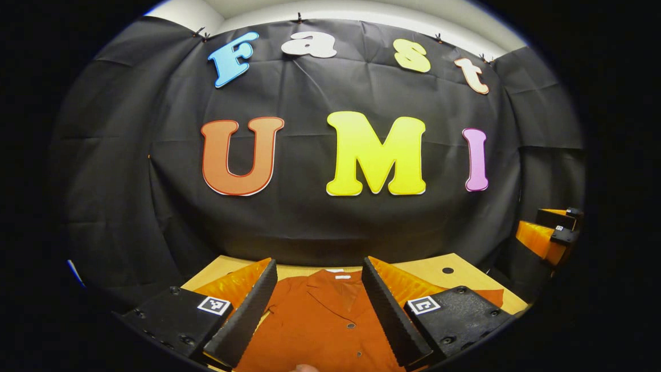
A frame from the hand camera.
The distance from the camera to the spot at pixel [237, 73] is 53.0 centimetres.
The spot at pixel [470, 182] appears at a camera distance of 59.6 centimetres.
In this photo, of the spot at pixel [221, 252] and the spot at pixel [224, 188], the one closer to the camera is the spot at pixel [224, 188].
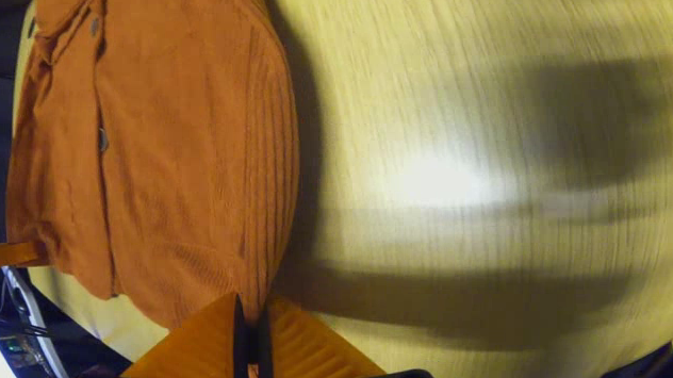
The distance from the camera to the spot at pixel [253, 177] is 13.9 centimetres.
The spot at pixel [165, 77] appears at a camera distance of 19.0 centimetres.
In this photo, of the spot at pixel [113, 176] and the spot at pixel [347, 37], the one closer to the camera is the spot at pixel [347, 37].
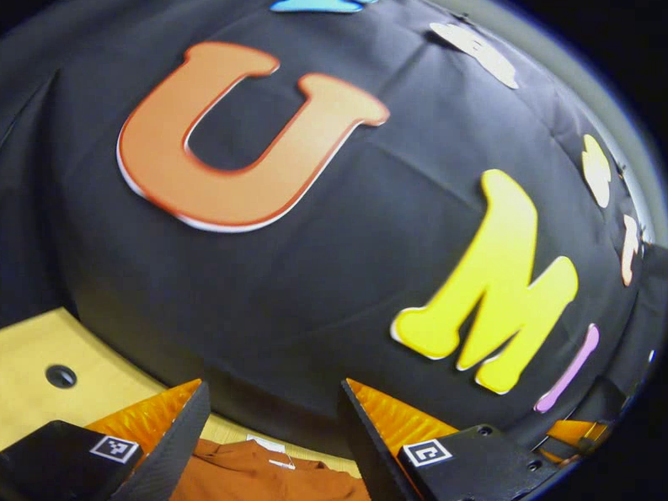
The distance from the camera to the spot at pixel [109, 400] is 23.9 centimetres.
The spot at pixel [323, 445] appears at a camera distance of 38.8 centimetres.
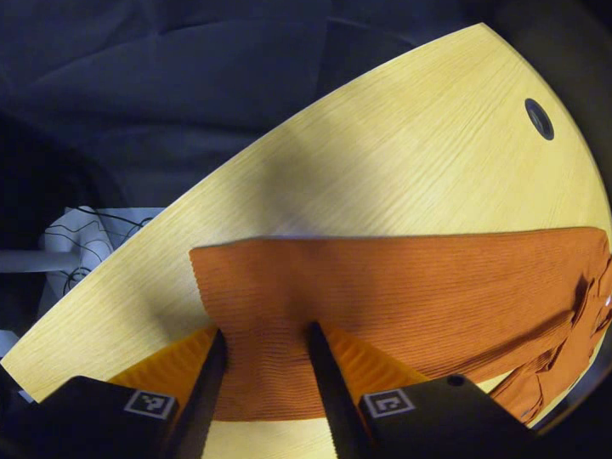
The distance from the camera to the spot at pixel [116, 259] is 12.7 centimetres.
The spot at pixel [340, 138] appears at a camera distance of 15.6 centimetres.
